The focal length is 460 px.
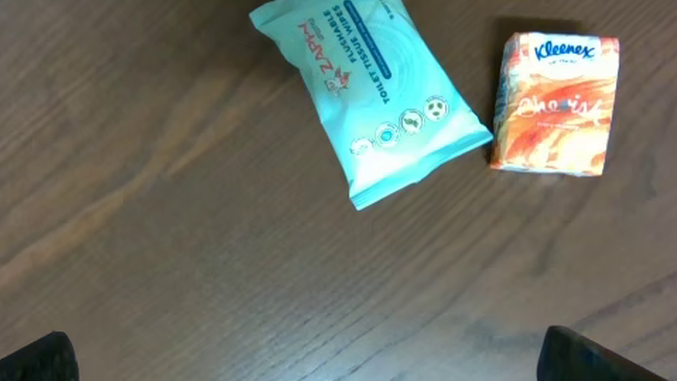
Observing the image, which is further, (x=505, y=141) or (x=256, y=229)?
(x=256, y=229)

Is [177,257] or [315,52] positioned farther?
[177,257]

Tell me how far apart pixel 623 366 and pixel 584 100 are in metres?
0.204

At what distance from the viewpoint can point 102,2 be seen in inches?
11.34

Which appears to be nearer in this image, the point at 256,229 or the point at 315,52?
the point at 315,52

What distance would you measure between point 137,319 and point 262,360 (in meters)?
0.083

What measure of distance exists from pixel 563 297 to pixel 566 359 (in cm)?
20.8

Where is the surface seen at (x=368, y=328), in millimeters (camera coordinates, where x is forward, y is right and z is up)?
(276, 17, -83)

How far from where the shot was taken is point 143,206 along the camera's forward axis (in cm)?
28.1

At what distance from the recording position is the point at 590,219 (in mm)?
278

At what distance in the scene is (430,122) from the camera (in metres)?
0.258

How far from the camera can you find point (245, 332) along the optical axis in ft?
0.906

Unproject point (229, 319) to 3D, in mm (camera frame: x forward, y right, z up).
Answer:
(277, -67, -80)

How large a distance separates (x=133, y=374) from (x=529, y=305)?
9.65 inches

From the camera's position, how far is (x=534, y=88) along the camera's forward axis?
0.832 ft

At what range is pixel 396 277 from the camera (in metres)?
0.277

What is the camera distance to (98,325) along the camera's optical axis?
0.277m

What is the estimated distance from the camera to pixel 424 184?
11.02 inches

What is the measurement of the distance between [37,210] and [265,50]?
18.0cm

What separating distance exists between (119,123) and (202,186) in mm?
69

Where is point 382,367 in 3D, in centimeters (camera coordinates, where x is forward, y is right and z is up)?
(27.4, 2.6, -10.6)
